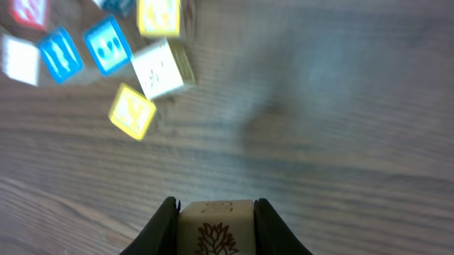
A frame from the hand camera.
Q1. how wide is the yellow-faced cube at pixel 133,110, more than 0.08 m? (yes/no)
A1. No.

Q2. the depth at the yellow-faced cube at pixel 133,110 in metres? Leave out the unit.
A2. 0.17

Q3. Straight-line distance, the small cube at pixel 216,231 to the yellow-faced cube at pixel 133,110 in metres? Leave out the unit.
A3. 0.12

